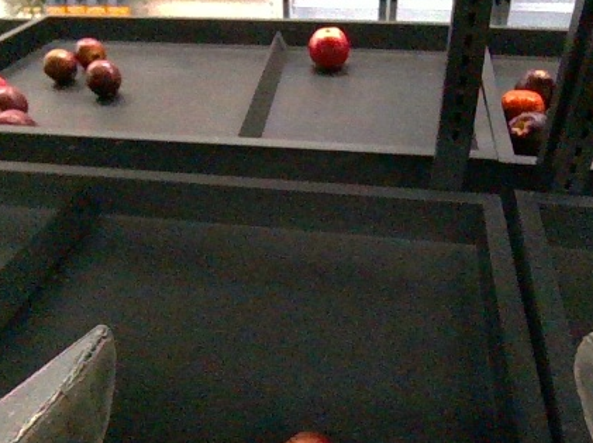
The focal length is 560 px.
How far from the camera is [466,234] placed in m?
0.78

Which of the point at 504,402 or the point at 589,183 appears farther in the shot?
the point at 589,183

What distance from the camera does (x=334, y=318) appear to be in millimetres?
673

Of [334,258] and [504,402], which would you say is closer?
[504,402]

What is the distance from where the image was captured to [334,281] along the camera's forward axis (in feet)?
2.37

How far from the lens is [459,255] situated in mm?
761

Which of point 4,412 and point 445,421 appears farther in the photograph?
point 445,421

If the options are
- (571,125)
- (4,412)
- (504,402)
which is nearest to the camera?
(4,412)

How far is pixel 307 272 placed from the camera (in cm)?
73.9

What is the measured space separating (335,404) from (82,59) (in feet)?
3.97

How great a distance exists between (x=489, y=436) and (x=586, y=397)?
486mm

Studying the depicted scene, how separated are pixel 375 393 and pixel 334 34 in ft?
3.36

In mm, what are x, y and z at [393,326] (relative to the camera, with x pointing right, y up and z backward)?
(114, -124, -658)

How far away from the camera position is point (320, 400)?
573 mm

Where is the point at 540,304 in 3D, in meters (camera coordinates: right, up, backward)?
(0.266, -0.091, -0.609)

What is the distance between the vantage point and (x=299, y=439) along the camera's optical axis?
0.48 metres

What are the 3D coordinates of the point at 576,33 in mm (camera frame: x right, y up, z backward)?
(345, 232, -684)

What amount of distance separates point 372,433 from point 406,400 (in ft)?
0.19

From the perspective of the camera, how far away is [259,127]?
108.0 centimetres

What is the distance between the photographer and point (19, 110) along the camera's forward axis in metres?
1.07

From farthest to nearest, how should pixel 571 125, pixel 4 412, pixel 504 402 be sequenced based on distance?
pixel 571 125, pixel 504 402, pixel 4 412

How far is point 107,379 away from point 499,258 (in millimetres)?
649

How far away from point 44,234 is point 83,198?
0.11 m
